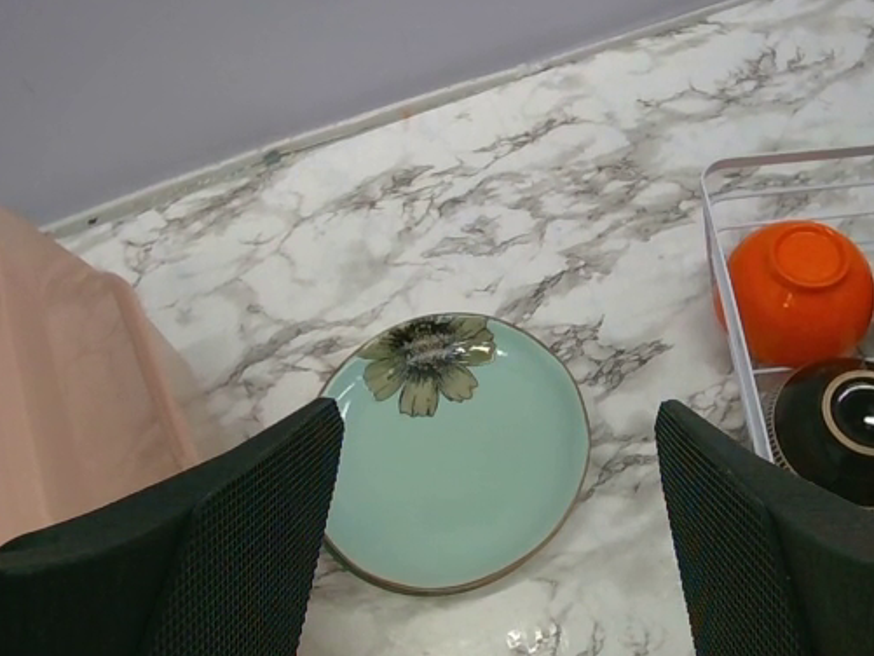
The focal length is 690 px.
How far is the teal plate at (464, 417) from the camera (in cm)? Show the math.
Physical span ≈ 19.6 cm
Opposite edges: (453, 314), (460, 590)
Span in the image = sqrt((460 - 453)^2 + (590 - 314)^2) = 276 px
Depth = focal length * physical span / span in the image = 690 * 19.6 / 276 = 49.0 cm
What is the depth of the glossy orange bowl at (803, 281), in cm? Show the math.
Physical span ≈ 9.1 cm
Opposite edges: (738, 307), (871, 273)
Span in the image = sqrt((871 - 738)^2 + (307 - 273)^2) = 137 px
Depth = focal length * physical span / span in the image = 690 * 9.1 / 137 = 45.8 cm
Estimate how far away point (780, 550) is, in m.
0.079
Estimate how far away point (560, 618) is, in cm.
43.4
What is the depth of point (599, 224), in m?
0.582
